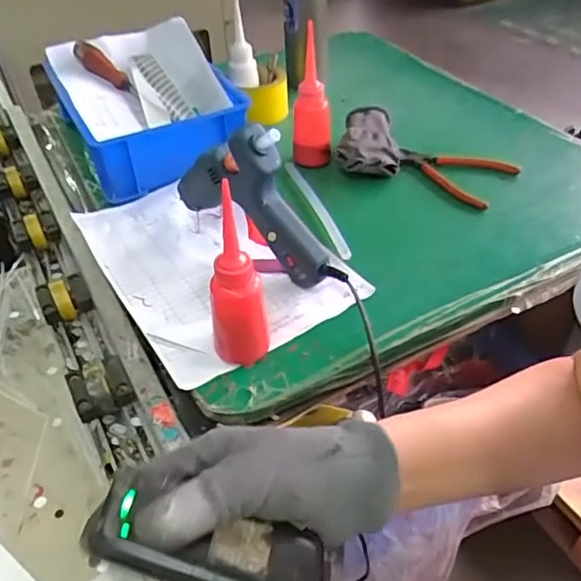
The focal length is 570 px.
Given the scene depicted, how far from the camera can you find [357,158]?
700 mm

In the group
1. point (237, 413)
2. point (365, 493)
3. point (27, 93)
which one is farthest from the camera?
point (27, 93)

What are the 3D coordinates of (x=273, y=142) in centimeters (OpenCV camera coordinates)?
(-1.5, -13.2, 50.6)

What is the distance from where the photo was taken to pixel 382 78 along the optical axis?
2.849 feet

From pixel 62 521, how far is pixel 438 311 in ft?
1.264

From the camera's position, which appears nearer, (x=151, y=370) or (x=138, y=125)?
(x=151, y=370)

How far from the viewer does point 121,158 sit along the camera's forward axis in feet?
2.184

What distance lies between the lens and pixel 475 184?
0.693 meters

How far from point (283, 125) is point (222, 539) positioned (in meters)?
0.709

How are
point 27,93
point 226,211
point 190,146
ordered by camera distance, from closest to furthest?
point 226,211 < point 190,146 < point 27,93

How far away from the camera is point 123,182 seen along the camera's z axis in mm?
689

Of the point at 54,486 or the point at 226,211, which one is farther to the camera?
the point at 54,486

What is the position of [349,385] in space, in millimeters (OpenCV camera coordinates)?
(53, 85, 508)

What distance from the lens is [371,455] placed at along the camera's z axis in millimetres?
302

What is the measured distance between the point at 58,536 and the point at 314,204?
43.2 cm

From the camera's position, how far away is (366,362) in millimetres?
505

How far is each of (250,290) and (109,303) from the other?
0.197m

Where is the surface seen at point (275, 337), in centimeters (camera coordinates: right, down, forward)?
(-1.4, 4.3, 52.8)

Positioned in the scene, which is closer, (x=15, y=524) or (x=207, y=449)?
(x=207, y=449)

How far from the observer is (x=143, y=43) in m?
0.851

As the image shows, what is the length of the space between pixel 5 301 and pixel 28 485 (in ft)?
0.887

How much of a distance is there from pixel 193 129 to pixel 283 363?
13.35 inches

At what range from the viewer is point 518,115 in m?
0.801
